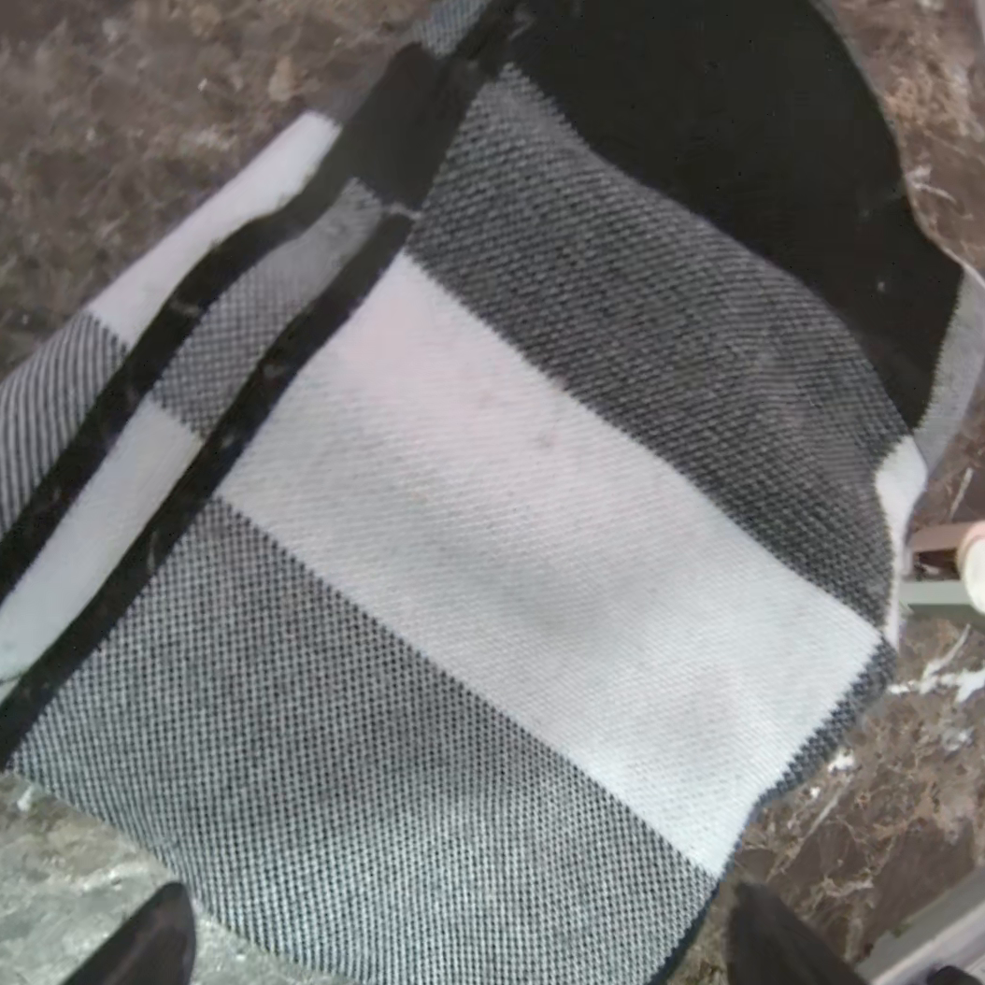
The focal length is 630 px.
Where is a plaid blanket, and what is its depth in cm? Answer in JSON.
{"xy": [393, 566], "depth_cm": 14.9}
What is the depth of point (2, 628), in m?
0.136
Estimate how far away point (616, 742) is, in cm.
16.4
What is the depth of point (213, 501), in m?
0.140
